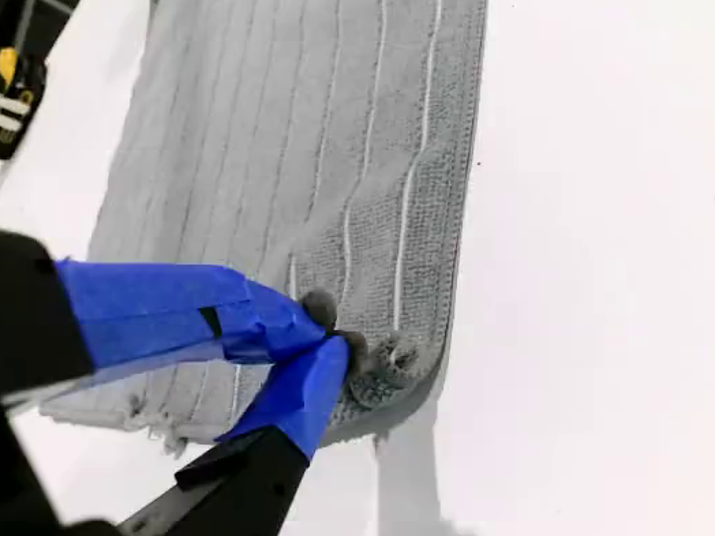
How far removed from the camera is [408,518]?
0.147 m

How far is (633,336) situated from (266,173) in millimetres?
157

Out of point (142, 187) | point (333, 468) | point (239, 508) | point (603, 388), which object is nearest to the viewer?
point (239, 508)

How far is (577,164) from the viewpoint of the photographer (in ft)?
0.468

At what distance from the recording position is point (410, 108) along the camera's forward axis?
0.628 feet

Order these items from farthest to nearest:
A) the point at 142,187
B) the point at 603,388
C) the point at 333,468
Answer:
the point at 142,187 > the point at 333,468 > the point at 603,388

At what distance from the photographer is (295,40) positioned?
26.4 centimetres

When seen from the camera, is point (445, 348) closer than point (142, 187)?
Yes

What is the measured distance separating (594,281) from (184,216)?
20.9cm

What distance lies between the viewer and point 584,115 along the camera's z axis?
0.146m

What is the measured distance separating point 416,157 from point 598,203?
0.197 feet

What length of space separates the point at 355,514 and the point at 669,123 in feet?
0.395

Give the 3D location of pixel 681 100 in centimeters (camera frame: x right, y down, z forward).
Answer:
(6.9, -3.6, 12.9)

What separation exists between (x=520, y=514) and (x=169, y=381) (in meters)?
0.152

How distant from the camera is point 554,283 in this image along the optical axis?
13.8 cm

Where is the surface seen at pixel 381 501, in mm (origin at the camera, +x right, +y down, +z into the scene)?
(6, 59, 155)

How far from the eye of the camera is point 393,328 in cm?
16.3

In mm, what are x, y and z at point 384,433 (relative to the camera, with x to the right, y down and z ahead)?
(7, 43, 161)

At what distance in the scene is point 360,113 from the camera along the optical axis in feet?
0.689

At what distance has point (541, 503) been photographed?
0.409ft

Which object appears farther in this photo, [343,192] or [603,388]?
[343,192]

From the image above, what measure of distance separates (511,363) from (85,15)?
2.143 ft

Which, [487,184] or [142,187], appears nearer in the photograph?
[487,184]
